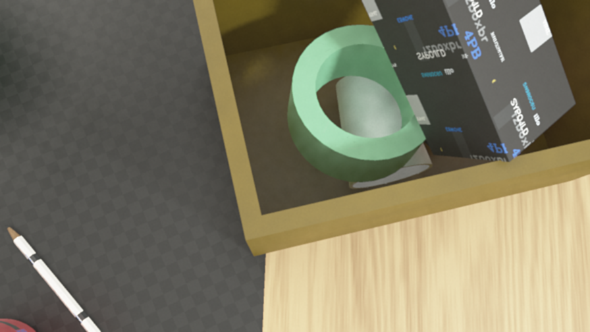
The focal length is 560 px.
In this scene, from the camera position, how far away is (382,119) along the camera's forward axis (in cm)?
45.2

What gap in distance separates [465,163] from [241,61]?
22.8cm

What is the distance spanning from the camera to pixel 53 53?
52.5 cm

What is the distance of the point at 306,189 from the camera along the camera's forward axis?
0.504 meters

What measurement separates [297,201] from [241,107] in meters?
0.101

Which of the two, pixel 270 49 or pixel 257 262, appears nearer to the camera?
pixel 257 262

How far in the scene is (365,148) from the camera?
0.388 metres

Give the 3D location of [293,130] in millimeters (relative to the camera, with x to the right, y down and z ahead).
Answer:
(-1, -27, 425)

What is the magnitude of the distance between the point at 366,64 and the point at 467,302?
0.227 meters

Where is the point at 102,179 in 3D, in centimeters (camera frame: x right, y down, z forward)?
(-17.2, 1.2, 50.2)

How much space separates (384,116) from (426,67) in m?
0.106

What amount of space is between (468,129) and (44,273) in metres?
0.362

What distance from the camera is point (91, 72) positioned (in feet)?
1.714

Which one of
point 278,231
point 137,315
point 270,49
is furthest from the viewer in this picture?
point 270,49

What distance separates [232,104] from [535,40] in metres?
0.188

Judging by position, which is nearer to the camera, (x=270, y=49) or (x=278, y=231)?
(x=278, y=231)

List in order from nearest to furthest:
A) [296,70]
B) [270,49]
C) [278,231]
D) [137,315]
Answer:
1. [278,231]
2. [296,70]
3. [137,315]
4. [270,49]

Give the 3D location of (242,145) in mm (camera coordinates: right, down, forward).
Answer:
(-32, -12, 339)

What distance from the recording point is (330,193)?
1.655ft

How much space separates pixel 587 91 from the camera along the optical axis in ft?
1.468

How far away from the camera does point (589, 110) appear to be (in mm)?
450

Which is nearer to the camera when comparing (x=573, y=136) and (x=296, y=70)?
(x=296, y=70)

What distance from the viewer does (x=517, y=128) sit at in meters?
0.338
